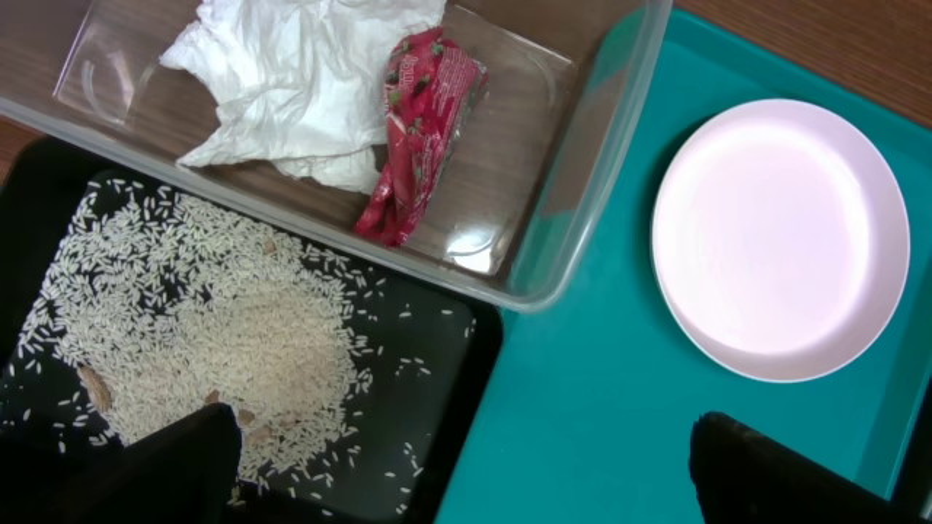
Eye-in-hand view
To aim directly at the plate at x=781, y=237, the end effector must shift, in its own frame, down.
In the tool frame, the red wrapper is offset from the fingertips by 18 mm to the left, 49 mm up and 208 mm forward.
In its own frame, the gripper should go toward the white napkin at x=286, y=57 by 99 mm to the left and 60 mm up.
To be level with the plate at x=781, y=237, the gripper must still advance 232 mm.
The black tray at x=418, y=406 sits 214 mm from the gripper's fingertips.
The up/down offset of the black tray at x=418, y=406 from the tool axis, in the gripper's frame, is 141 mm down.
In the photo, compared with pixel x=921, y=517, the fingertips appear higher.
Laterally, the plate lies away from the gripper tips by 219 mm to the right.
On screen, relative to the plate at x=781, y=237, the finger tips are lower.
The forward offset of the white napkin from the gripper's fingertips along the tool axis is 210 mm.
